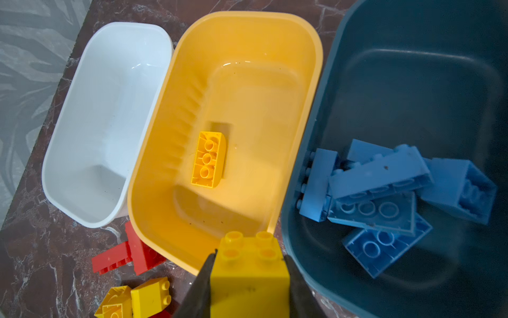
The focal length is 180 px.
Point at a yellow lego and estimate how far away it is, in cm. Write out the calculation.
Position in the image: (249, 277)
Edges: (211, 274), (289, 274)
Apparent span = 289 - 211 = 78 px
Physical span ≈ 3.2 cm
Distance = focal length · physical span / apparent span = 180 · 3.2 / 78 = 7.4 cm
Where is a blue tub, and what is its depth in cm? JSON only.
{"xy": [415, 78], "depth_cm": 18.6}
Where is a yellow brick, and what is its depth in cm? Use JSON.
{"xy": [115, 307], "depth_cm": 21.2}
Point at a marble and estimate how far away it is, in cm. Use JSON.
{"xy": [50, 285], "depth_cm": 30.7}
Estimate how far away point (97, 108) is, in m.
0.288
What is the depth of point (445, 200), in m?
0.125
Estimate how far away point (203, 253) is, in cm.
18.7
